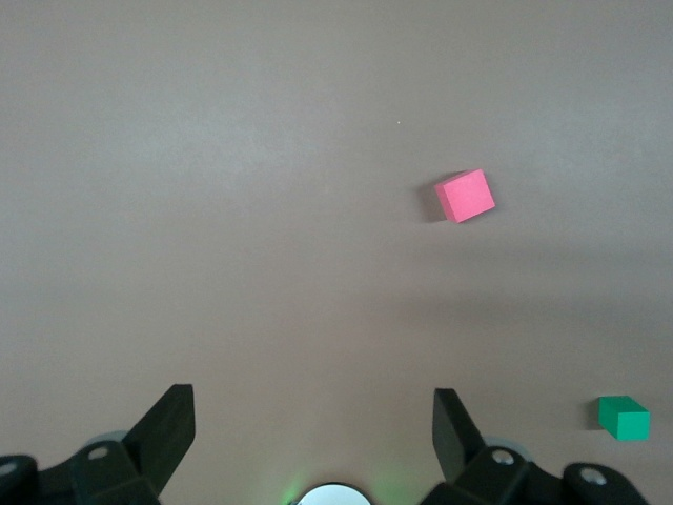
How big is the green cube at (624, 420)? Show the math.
Physical span ≈ 7.1 cm
Endpoints: (624, 396), (624, 440)
Span in pixels = 440 - 396 = 44 px
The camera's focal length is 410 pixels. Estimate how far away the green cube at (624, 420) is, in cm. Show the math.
Distance = focal length · physical span / span in pixels = 410 · 7.1 / 44 = 66.2 cm
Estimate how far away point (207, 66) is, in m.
0.615
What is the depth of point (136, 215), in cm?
65.6
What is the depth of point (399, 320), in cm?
67.6
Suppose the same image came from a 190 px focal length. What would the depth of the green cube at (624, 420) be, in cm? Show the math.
Distance = focal length · physical span / span in pixels = 190 · 7.1 / 44 = 30.7 cm
